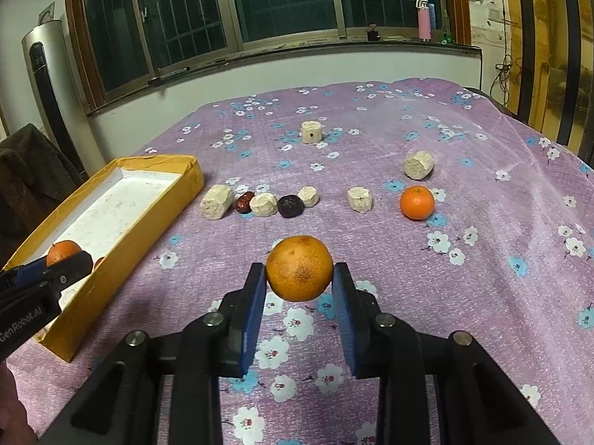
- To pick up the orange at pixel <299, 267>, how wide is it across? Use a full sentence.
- The orange at pixel <299, 267> is roughly 2.9 cm across.
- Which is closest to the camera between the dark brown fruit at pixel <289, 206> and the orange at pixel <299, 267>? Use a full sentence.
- Of the two, the dark brown fruit at pixel <289, 206> and the orange at pixel <299, 267>, the one nearest the camera is the orange.
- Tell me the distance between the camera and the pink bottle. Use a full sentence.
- In this image, the depth of the pink bottle is roughly 90.9 cm.
